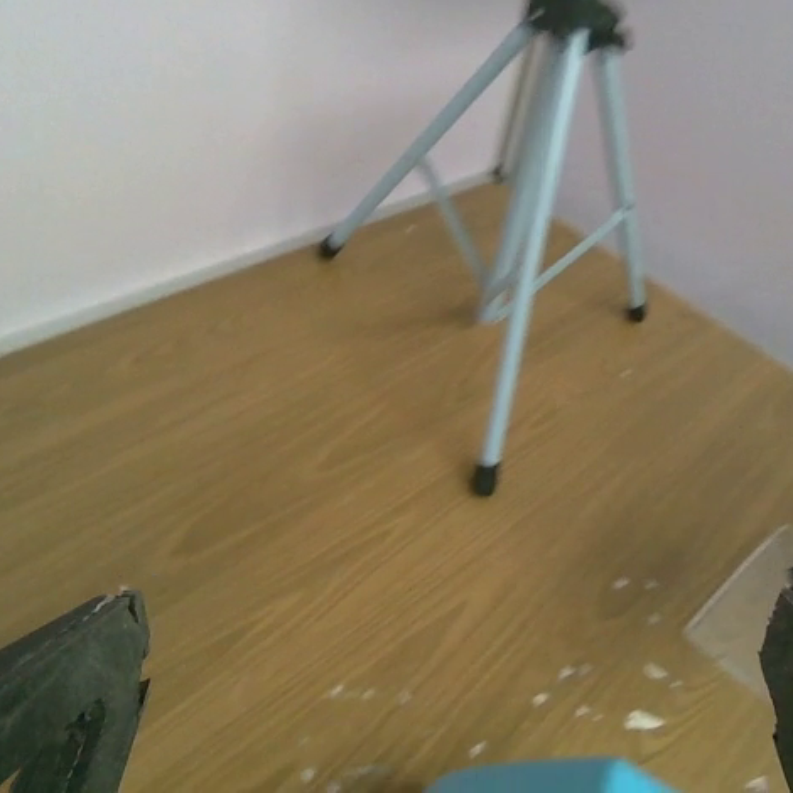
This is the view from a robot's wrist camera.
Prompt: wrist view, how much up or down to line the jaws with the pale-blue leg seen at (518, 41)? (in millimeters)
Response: 96 mm up

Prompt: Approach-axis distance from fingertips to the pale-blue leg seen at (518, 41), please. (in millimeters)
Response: 427 mm

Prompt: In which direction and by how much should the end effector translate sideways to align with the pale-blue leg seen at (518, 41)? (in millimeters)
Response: 47 mm right

